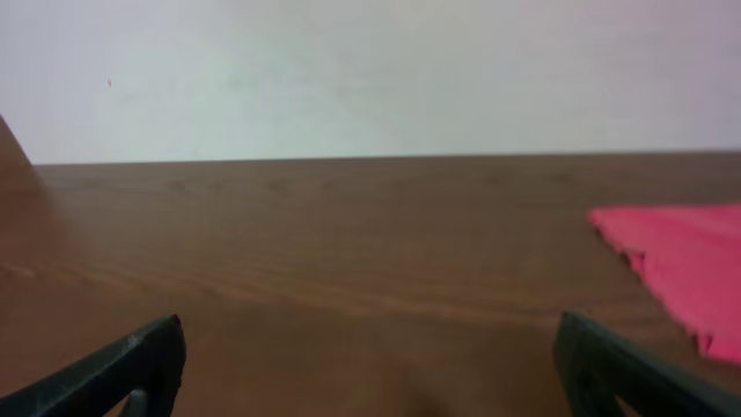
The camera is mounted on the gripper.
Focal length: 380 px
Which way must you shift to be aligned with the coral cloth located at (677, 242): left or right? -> Right
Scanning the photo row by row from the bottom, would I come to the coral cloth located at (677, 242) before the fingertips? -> No
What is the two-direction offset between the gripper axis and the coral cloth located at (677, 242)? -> Right: 30.0 centimeters; down: 11.0 centimeters
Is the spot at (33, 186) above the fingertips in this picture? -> Yes
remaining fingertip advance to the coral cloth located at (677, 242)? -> Roughly 24.4 centimeters
